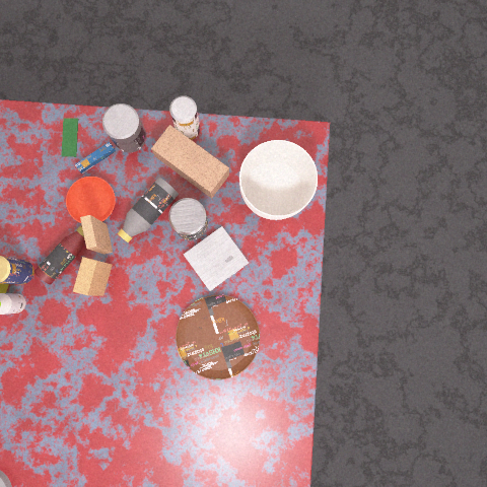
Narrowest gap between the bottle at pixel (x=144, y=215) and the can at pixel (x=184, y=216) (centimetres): 2.1
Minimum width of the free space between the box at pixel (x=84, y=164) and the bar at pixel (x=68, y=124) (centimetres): 2.0
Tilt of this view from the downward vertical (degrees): 6
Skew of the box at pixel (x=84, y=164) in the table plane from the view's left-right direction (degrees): 35
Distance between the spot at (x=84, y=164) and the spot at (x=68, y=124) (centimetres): 10.8
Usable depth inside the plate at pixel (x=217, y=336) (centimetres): 1.1
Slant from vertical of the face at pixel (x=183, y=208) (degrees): 90
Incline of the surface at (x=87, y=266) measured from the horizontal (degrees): 0
